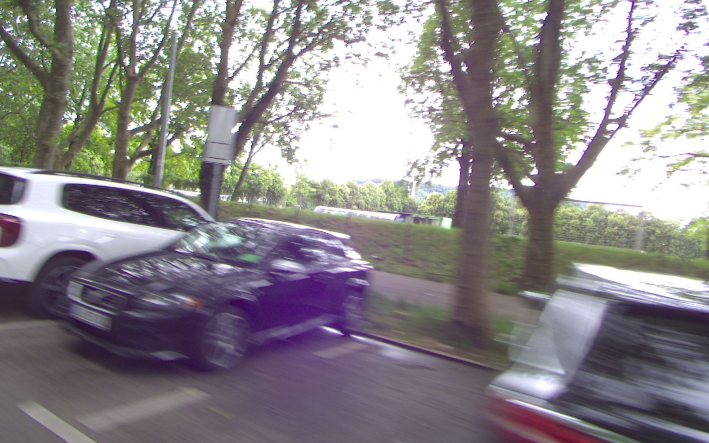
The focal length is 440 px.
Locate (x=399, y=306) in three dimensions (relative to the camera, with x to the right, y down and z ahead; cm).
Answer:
(84, 155, 835)

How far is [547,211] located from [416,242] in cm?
711

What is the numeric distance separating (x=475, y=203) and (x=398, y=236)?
13.3 metres

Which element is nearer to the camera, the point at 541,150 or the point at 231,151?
the point at 231,151

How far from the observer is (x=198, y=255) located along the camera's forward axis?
15.6 feet

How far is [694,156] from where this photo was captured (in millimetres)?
22923

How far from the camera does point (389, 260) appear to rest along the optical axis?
51.5 ft

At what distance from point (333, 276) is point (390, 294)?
354cm

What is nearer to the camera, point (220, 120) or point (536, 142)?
point (220, 120)

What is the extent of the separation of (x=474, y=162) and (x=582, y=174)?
6.98 metres

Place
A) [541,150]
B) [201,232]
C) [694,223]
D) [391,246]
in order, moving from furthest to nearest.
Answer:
[694,223]
[391,246]
[541,150]
[201,232]

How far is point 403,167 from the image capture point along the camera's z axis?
3547 centimetres

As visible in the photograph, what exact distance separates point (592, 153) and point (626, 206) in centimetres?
764

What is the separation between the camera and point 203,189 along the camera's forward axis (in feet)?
63.9

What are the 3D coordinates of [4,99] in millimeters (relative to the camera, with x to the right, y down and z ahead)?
(-33847, -11307, 42173)

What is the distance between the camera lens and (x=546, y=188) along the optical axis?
12542 millimetres

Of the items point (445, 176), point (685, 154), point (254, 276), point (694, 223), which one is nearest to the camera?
point (254, 276)

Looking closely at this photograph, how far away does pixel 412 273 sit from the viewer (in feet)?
44.9

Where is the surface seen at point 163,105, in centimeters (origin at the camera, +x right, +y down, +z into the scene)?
(-1097, -642, 2532)

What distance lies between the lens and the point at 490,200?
654cm

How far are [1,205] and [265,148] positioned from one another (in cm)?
3725

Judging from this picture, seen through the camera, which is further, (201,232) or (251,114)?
(251,114)

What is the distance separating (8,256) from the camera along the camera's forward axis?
4586 mm
